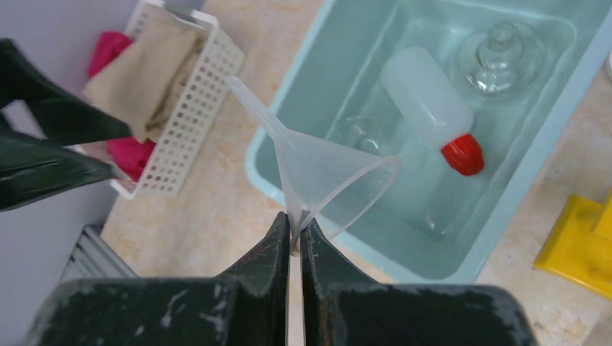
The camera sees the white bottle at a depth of 0.315 metres.
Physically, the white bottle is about 0.152 metres in length.
